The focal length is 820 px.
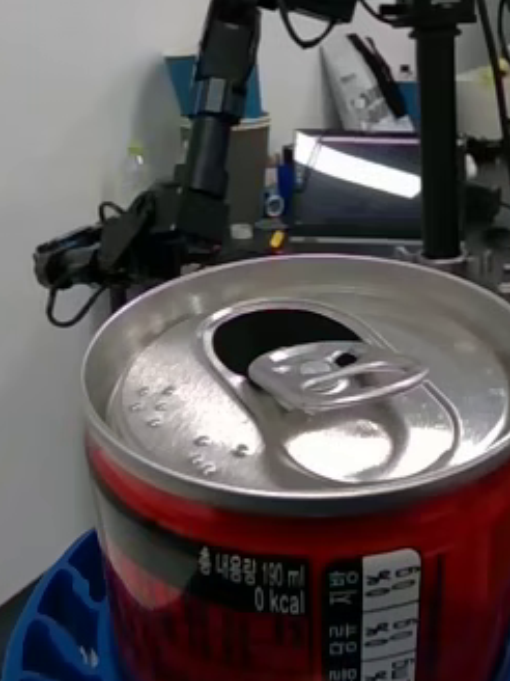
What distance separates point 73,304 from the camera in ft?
5.546

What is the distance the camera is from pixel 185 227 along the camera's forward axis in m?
0.581

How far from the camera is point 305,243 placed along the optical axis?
5.350ft

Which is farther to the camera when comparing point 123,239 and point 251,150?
point 251,150

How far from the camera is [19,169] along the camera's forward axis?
4.924ft

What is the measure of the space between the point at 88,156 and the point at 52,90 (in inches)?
6.25

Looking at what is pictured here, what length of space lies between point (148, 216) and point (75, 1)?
1.092 meters

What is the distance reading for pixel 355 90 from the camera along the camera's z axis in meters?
2.300

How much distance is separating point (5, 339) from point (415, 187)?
853 mm

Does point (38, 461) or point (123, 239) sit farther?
point (38, 461)

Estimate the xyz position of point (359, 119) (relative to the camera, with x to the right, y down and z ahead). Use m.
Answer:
(0.302, -0.640, 2.289)

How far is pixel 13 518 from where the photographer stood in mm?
1692

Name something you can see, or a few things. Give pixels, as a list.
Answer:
- aluminum can (324, 518)

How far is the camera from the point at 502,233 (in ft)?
5.619

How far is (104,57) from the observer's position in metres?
1.605

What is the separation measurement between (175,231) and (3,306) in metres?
1.044

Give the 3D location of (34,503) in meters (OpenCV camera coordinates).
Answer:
(-0.446, 0.325, 1.731)
